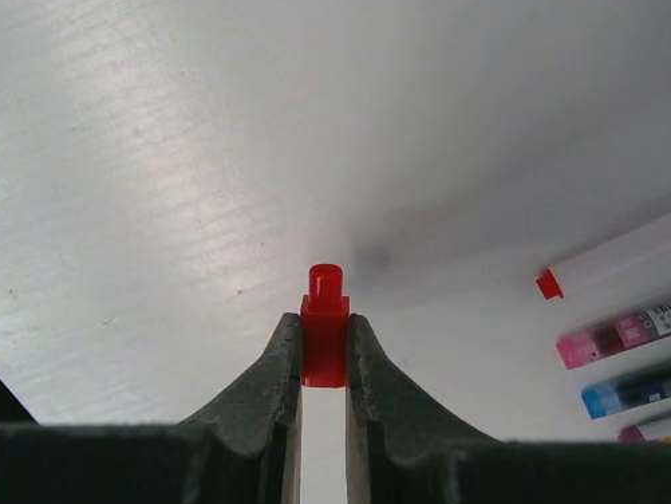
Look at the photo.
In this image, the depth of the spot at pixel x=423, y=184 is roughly 14.9 cm.
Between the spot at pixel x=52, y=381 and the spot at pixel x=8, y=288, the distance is 3.9 cm.
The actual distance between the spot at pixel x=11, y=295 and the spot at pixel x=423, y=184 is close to 13.8 cm.
